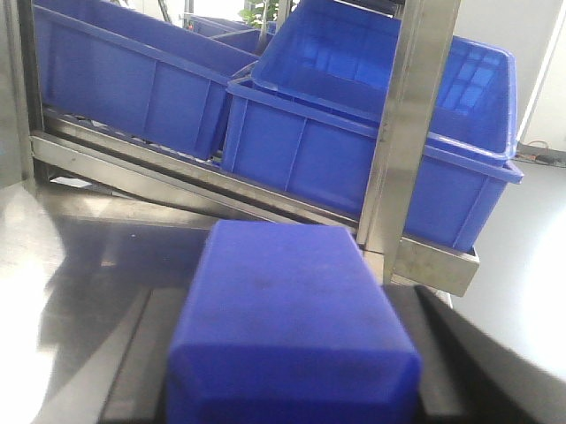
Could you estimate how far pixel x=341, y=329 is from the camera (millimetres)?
77 mm.
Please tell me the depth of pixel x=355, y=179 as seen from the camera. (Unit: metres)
0.705 m.
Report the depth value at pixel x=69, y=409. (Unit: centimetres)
7.4 cm.
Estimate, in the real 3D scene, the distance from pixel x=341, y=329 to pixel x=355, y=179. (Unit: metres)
0.640 m.
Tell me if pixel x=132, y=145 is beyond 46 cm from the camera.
Yes.
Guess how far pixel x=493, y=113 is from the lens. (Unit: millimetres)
832 mm.
